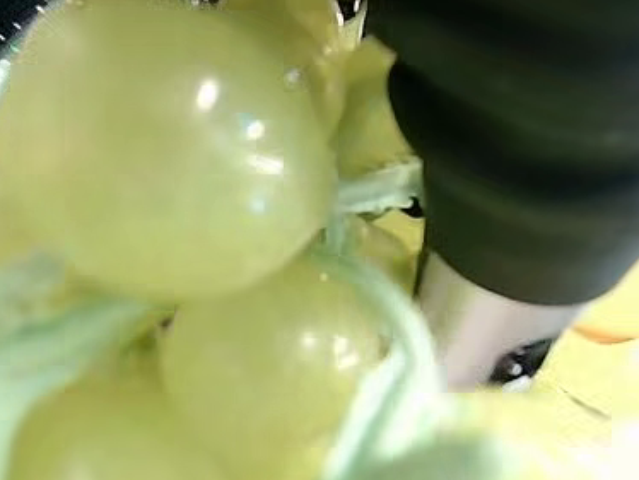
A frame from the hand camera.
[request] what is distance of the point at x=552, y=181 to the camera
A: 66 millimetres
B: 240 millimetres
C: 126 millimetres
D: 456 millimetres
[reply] A
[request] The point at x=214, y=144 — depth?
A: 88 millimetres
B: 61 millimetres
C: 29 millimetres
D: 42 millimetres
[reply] B
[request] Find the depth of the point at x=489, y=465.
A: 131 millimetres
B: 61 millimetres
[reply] B
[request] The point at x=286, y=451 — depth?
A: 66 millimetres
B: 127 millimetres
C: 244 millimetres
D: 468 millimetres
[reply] A
